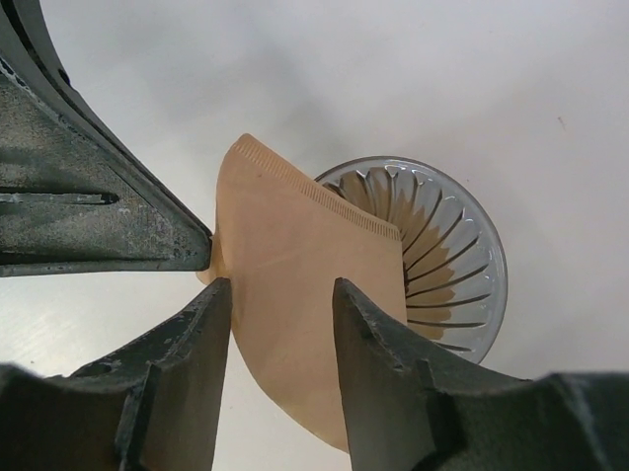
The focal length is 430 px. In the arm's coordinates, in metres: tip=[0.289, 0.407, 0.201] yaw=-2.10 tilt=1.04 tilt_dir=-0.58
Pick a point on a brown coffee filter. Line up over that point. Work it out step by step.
Brown coffee filter: at (296, 239)
Going straight down, the gripper lands at: (278, 286)
Offset right in the image ≈ 0.007 m
Offset up in the image ≈ 0.019 m
Image right, in the arm's axes = (cos(yaw), sin(yaw)) = (cos(-2.10), sin(-2.10)) = (-0.505, -0.863)
Image up, in the arm's axes = (-sin(yaw), cos(yaw)) = (0.863, -0.505)
Move = offset right × image right + offset up × image up = 0.007 × (-0.505, -0.863) + 0.019 × (0.863, -0.505) = (0.013, -0.016) m
New position = tip + move = (0.289, 0.407) + (0.013, -0.016) = (0.302, 0.391) m
Length of the move = √(0.013² + (-0.016)²) = 0.021 m
Lined up before moving (within 0.02 m)? 0.021 ≥ 0.02, so no
